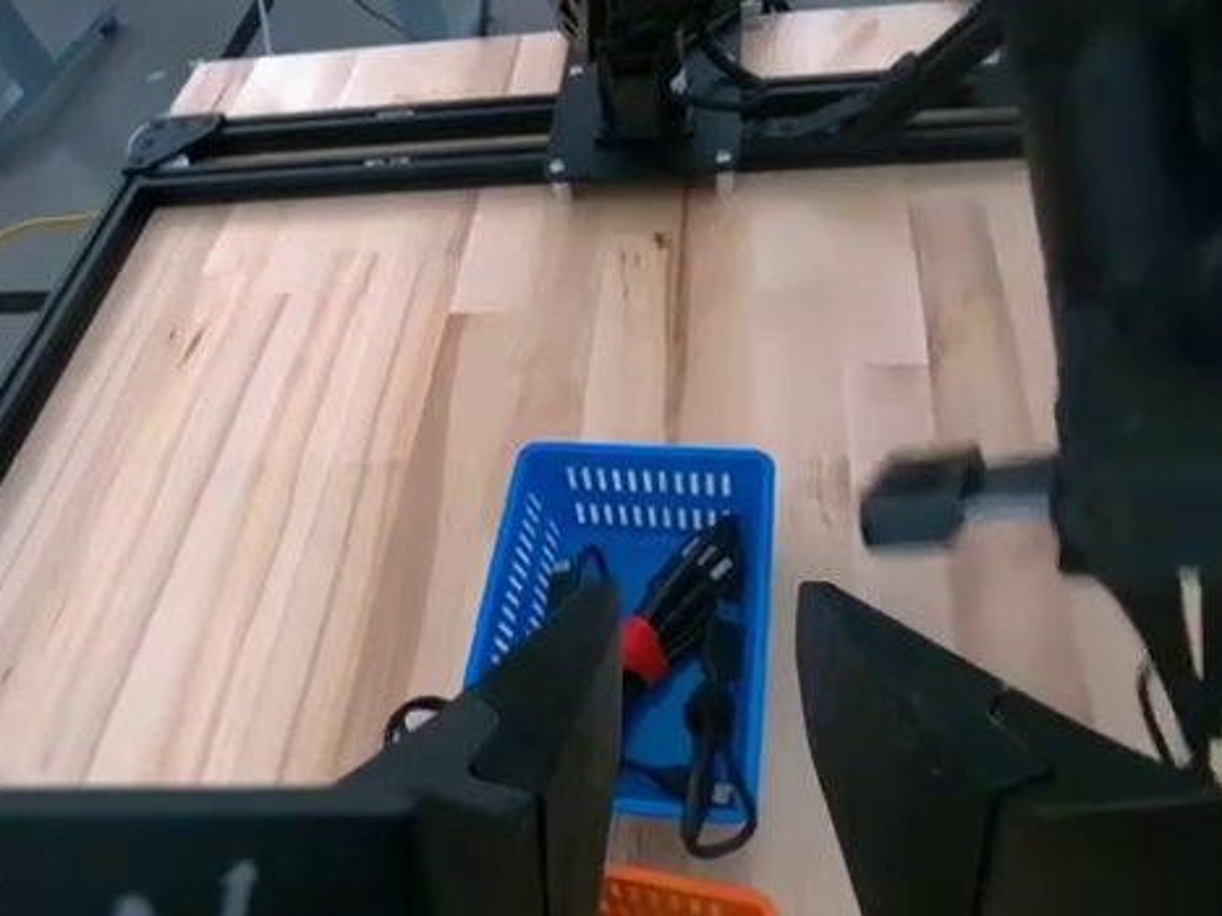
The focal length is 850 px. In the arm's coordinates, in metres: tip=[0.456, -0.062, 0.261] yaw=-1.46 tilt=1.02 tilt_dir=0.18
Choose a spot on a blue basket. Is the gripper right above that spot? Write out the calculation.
Blue basket: at (637, 566)
Spot straight below the gripper: below the picture
Offset right in the picture ≈ -0.038 m
Offset up in the picture ≈ 0.164 m
Picture right, in the arm's axes = (cos(yaw), sin(yaw)) = (cos(-1.46), sin(-1.46)) = (0.111, -0.994)
Picture up, in the arm's axes = (-sin(yaw), cos(yaw)) = (0.994, 0.111)
Move = offset right · picture right + offset up · picture up = -0.038 · (0.111, -0.994) + 0.164 · (0.994, 0.111) = (0.159, 0.056) m
New position = tip + move = (0.456, -0.062) + (0.159, 0.056) = (0.615, -0.006) m
Length of the move = √(0.159² + 0.056²) = 0.169 m
Lined up (within 0.02 m)? 0.169 ≥ 0.02, so no
